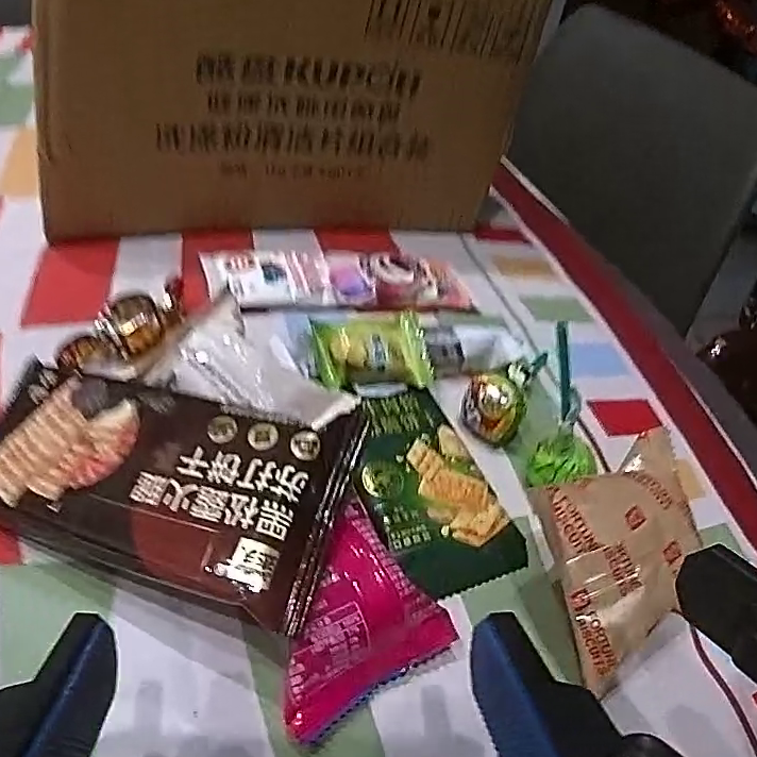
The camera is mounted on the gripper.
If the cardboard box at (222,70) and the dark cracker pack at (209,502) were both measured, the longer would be the cardboard box.
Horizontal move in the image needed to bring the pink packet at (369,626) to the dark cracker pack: left.
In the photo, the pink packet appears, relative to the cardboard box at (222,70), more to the right.
